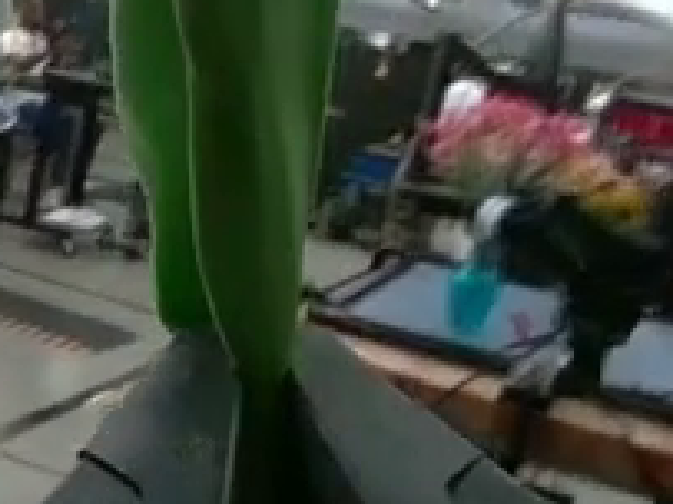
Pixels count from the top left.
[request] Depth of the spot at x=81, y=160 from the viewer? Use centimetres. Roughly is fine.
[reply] 566 cm
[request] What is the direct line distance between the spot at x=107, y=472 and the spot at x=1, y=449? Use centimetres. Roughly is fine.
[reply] 307 cm
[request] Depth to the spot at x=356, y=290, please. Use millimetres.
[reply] 1882 mm
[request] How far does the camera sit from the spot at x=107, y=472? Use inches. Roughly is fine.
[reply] 3 in
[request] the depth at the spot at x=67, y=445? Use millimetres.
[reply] 3106 mm
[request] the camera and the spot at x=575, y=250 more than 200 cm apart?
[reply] no
